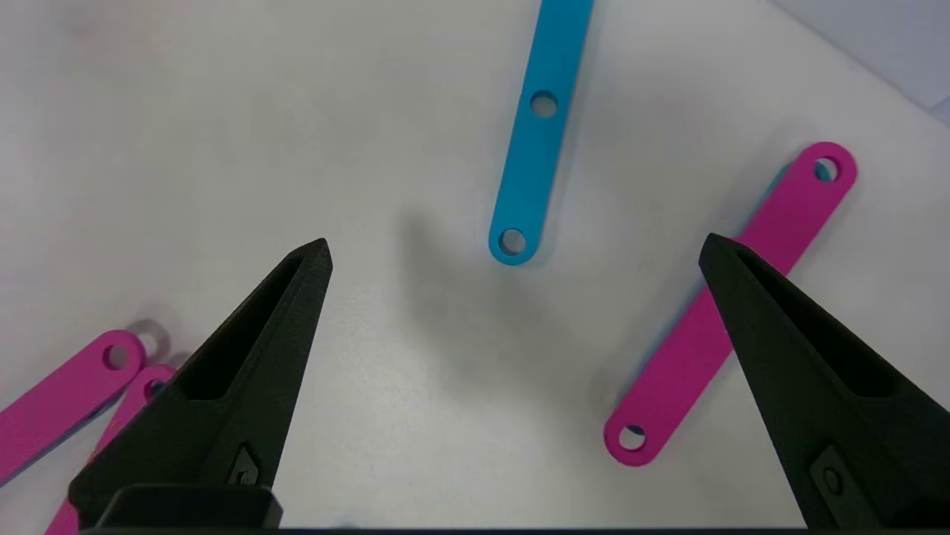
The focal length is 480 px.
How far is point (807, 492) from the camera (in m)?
0.09
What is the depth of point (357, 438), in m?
0.18
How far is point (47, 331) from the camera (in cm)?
18.7
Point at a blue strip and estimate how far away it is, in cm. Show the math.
Pixel: (559, 30)
Edges: (514, 124), (563, 135)
Size in the image = sqrt((563 - 514)**2 + (135 - 124)**2) = 50 px
Actual size ~ 1.8 cm
Distance from the camera = focal length * actual size / size in the image = 480 * 1.8 / 50 = 17.3 cm
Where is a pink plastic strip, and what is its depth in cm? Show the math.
Pixel: (77, 388)
Edges: (44, 378), (80, 424)
Size in the image = sqrt((80 - 44)**2 + (424 - 378)**2) = 58 px
Actual size ~ 2.1 cm
Distance from the camera = focal length * actual size / size in the image = 480 * 2.1 / 58 = 17.4 cm
